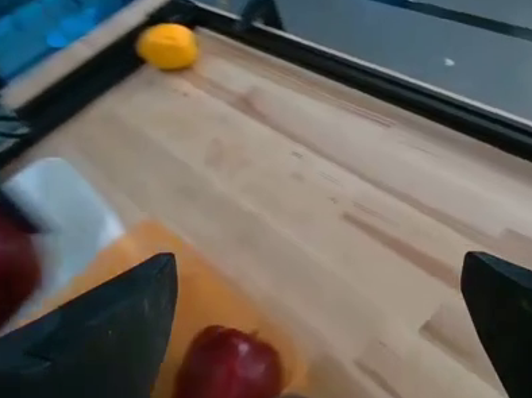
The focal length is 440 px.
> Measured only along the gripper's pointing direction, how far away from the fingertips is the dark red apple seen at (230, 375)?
11.2cm
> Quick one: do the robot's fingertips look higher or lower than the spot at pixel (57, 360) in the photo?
higher
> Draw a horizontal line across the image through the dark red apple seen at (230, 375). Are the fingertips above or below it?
above
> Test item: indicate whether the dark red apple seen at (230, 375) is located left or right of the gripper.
left
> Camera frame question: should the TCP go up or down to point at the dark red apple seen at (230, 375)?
down
